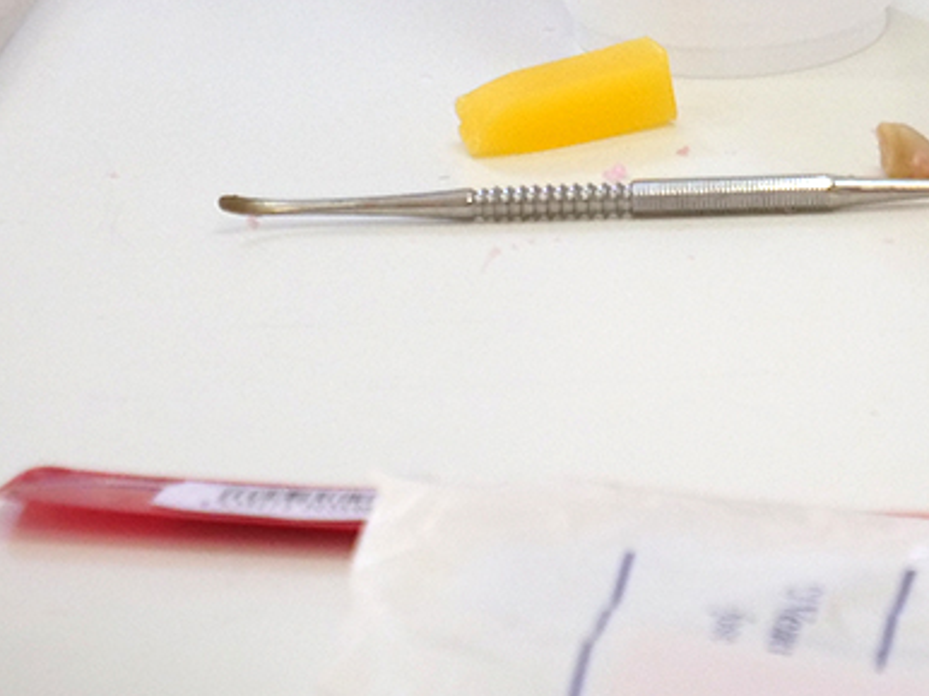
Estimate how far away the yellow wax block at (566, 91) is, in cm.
122.2
